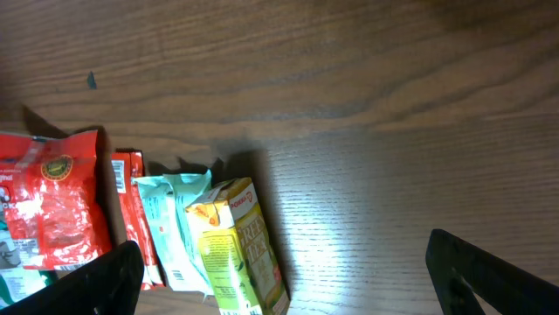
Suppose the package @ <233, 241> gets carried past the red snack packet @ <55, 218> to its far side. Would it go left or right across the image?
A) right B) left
B)

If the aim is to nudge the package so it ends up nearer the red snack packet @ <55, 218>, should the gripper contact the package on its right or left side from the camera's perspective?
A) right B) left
A)

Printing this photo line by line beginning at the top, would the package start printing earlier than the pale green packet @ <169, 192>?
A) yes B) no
B)

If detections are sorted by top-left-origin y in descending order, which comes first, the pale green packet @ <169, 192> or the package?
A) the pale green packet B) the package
B)

